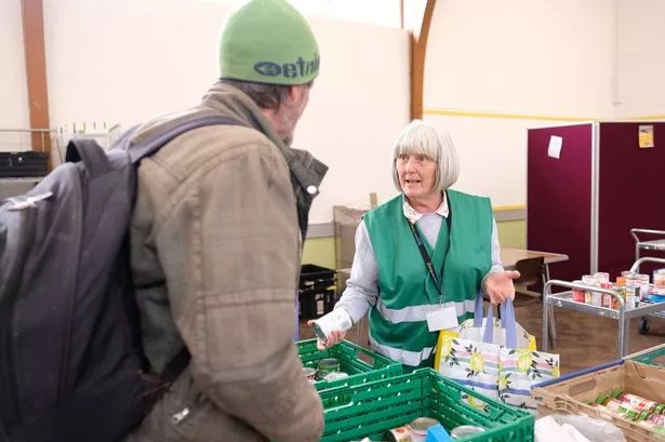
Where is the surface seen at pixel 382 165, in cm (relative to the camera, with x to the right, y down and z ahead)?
(50, -55, 577)

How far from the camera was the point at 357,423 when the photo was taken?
122cm

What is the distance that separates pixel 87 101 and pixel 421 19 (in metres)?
3.17

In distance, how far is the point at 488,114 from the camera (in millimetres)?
6418

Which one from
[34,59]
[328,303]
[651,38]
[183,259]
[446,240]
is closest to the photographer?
[183,259]

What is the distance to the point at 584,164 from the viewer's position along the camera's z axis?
16.8ft

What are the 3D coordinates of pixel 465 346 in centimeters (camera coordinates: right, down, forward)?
(34, 32, 149)

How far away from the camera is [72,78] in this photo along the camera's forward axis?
14.0 ft

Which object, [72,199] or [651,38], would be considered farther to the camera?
[651,38]

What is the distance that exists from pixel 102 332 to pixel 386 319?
1189mm

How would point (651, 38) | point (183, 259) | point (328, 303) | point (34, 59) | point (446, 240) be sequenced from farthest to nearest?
point (651, 38) > point (328, 303) > point (34, 59) > point (446, 240) > point (183, 259)

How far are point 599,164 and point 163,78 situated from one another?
3.75 metres

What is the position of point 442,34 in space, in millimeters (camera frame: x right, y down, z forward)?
(1147, -1945, 6020)

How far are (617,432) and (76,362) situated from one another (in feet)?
3.70

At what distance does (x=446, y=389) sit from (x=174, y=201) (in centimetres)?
82

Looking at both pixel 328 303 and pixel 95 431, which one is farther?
pixel 328 303

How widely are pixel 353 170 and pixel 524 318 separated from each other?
2076 mm

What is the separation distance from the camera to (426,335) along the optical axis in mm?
1746

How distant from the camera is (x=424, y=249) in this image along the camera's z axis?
70.6 inches

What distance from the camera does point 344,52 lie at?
17.9ft

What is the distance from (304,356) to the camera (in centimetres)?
161

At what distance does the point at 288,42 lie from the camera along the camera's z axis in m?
0.84

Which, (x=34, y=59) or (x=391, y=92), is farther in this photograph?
(x=391, y=92)
